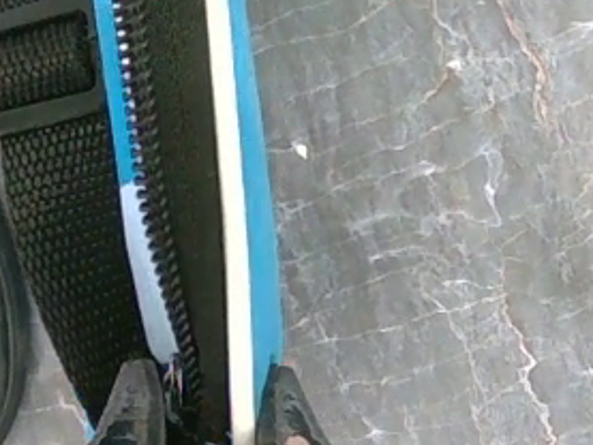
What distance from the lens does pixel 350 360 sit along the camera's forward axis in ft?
1.109

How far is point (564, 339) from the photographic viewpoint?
0.320m

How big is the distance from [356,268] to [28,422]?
15.5cm

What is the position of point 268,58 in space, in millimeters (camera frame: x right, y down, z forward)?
(-10, -55, 319)

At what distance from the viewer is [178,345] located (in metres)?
0.127

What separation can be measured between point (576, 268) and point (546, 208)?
0.023 metres

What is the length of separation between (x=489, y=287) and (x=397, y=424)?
6.2 centimetres

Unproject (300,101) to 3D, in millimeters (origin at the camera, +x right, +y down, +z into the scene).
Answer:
(1, -41, 320)

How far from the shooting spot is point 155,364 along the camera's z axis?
0.422 ft

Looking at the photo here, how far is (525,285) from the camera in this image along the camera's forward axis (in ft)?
1.044

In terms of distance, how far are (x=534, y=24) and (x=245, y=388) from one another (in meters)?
0.212

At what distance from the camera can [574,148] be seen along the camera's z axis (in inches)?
11.99

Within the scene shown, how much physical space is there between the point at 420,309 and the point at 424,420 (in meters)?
0.043

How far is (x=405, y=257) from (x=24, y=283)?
0.146m

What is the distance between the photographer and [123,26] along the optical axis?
0.410 feet

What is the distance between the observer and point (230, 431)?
4.41 inches

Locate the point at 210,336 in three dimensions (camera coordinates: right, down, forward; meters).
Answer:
(-0.012, 0.016, 0.129)

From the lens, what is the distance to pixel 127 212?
0.127 metres
